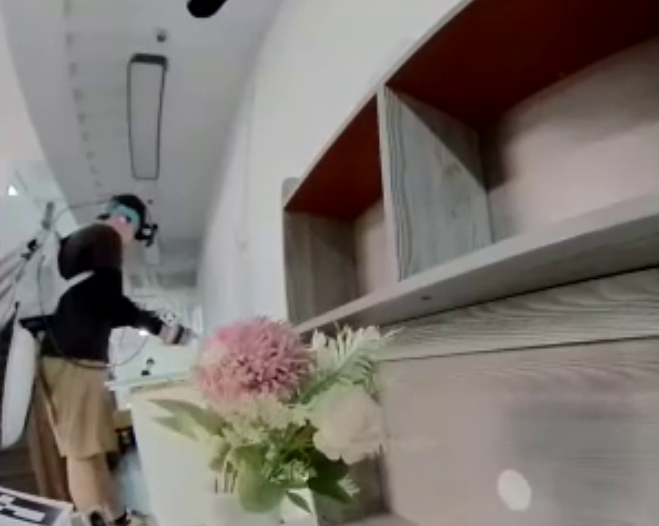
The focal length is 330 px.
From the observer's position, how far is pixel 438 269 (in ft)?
0.747

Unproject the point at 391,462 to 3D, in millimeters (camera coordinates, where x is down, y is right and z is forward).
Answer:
(321, 88, 476)

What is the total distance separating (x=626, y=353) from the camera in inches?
7.21

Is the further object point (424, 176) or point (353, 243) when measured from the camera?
point (353, 243)

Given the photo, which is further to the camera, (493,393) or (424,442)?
(424,442)

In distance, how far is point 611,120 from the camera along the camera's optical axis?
0.750 feet

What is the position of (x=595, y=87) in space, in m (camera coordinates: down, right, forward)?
(-0.179, 0.220, 0.244)

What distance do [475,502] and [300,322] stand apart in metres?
0.380

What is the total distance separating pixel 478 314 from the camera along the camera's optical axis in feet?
1.089

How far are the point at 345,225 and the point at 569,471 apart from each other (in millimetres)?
530

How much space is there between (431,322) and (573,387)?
0.663 ft

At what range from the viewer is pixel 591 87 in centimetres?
24.9

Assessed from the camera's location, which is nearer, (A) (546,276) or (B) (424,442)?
(A) (546,276)

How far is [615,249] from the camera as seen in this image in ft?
0.479

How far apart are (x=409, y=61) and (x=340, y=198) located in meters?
0.281

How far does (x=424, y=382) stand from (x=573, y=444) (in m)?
0.223

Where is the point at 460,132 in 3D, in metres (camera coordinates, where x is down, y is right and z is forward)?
(-0.150, 0.133, 0.357)

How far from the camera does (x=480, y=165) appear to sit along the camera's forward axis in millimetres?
355

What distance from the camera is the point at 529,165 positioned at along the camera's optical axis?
1.001ft

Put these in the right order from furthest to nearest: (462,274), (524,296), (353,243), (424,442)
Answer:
1. (353,243)
2. (424,442)
3. (524,296)
4. (462,274)

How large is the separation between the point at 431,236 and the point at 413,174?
6.1 cm

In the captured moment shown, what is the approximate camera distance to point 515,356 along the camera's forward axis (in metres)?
0.283

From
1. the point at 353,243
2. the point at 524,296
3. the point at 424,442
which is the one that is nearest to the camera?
the point at 524,296
